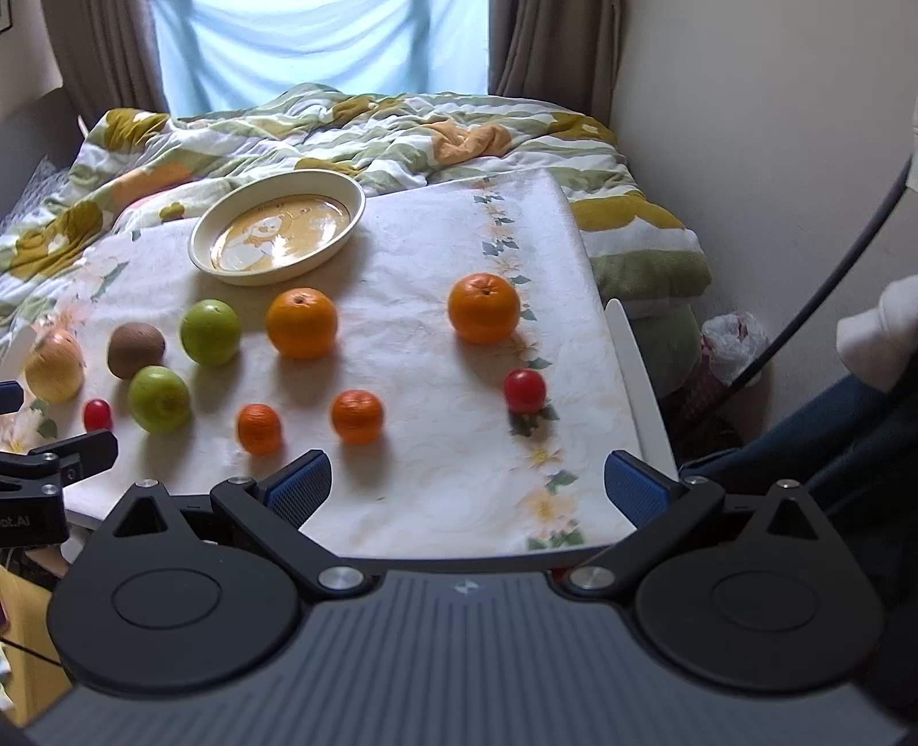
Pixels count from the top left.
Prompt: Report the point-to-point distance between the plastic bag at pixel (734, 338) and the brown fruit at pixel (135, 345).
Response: 0.883 m

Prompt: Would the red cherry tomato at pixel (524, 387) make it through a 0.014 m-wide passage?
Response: no

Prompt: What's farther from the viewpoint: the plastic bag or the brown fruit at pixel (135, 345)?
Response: the plastic bag

